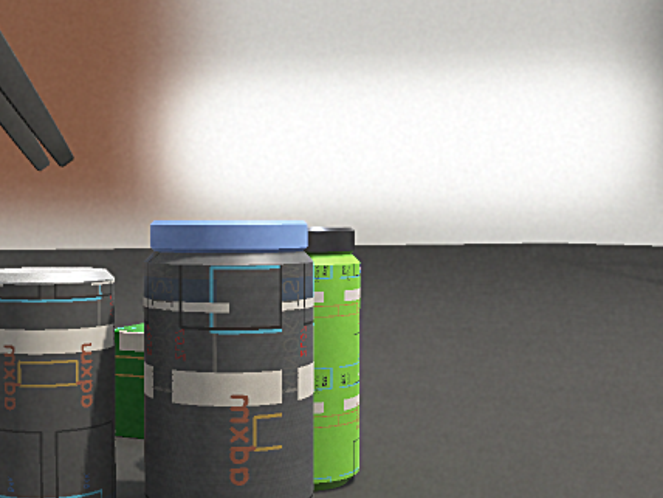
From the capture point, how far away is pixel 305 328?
18.20 inches

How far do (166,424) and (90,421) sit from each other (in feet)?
0.130

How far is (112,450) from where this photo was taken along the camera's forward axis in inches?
18.68

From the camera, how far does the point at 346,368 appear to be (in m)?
0.535

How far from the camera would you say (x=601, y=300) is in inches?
73.45

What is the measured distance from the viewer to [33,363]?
1.454 ft

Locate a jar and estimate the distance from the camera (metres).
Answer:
(228, 377), 0.438 metres

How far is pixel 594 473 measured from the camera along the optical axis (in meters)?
0.586

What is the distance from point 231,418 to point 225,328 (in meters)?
0.041

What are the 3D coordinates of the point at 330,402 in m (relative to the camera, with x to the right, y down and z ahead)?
(-0.001, 0.083, 0.528)

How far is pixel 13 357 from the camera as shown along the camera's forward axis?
1.456 feet

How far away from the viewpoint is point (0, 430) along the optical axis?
0.447m

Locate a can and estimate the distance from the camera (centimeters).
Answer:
(47, 396), 44.5 centimeters

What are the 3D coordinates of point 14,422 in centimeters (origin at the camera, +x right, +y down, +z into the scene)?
(-14.8, 8.1, 44.5)
